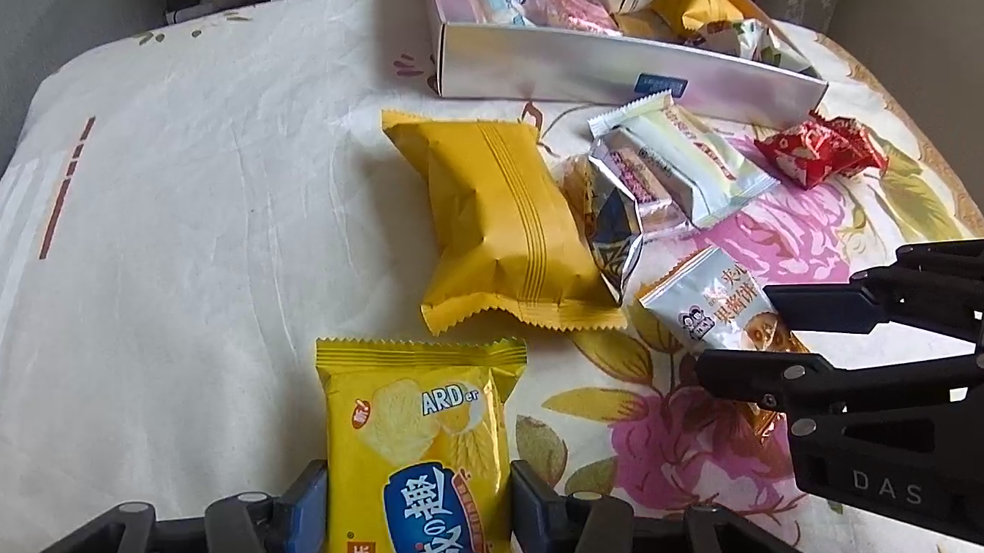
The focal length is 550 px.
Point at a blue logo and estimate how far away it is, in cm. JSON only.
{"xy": [421, 498], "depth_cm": 13.7}
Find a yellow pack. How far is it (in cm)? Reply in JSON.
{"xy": [417, 449], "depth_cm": 14.3}
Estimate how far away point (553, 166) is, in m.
0.24
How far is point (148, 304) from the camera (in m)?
0.20
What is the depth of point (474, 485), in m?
0.14
